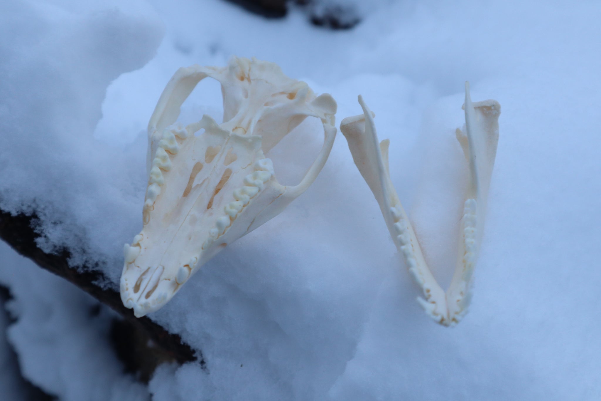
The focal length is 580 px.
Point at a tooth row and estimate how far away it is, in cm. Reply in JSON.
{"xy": [161, 165], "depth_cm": 21.3}
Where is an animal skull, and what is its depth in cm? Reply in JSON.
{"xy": [214, 174], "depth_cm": 21.9}
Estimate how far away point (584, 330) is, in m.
0.232
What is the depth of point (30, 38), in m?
0.265
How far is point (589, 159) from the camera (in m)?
0.264
